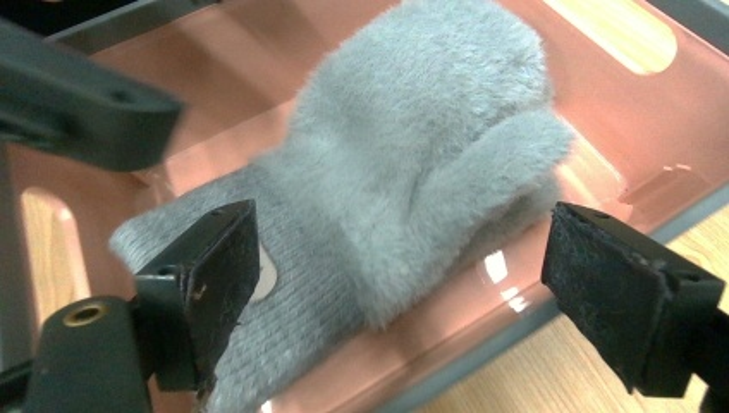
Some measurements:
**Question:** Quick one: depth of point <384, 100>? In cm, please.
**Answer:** 15.0 centimetres.

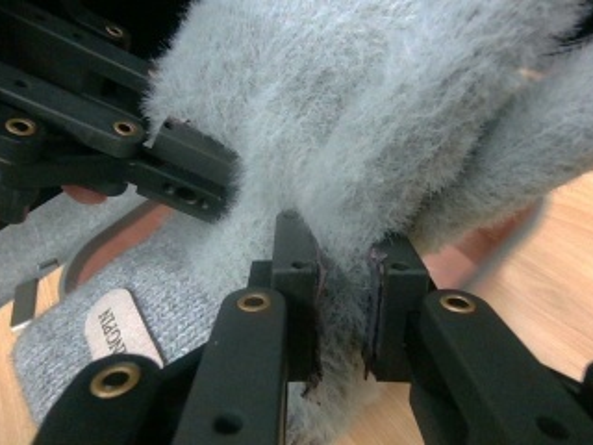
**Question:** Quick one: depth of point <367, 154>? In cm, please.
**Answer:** 10.2 centimetres.

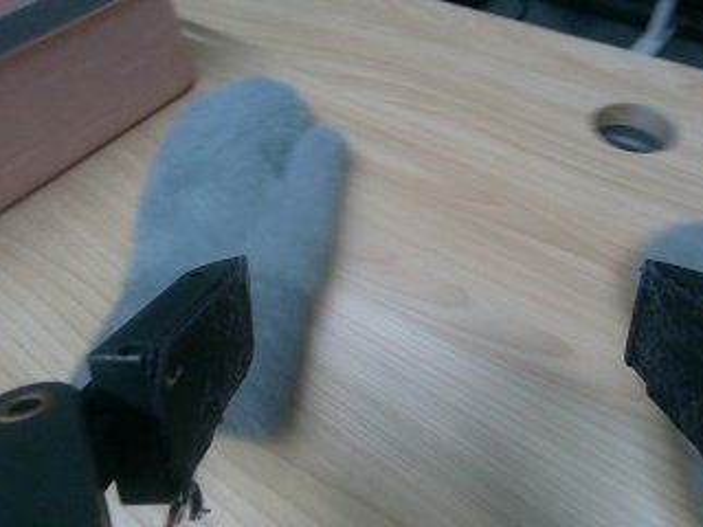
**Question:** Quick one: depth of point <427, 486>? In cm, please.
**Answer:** 17.4 centimetres.

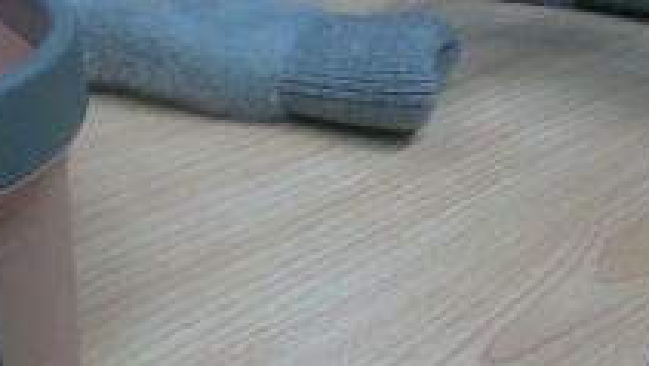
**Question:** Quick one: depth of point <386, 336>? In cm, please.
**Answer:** 18.7 centimetres.

